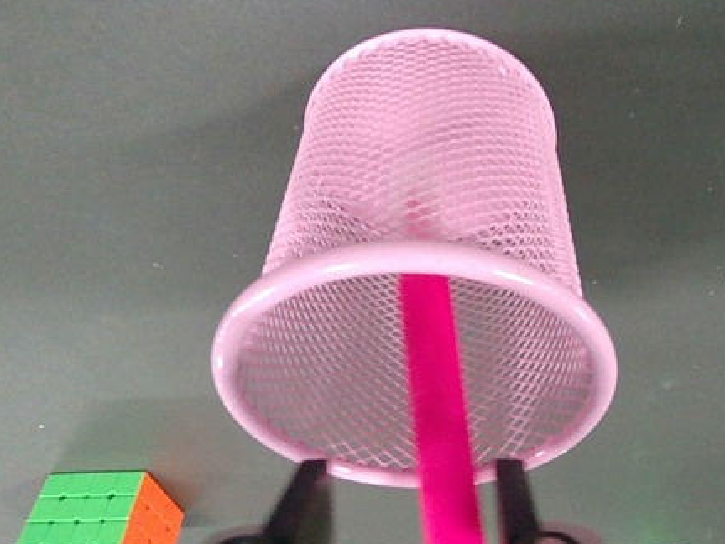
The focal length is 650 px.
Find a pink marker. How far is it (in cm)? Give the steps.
Location: (447, 423)
Edge pixels: (419, 467), (474, 461)
Apparent size = √((474 − 419)² + (467 − 461)²) = 55 px
True size ≈ 1.2 cm
Depth = focal length × true size ÷ apparent size = 650 × 1.2 ÷ 55 = 14.2 cm
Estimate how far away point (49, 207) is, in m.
0.234
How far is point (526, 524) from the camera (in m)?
0.127
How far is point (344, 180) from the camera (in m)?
0.147
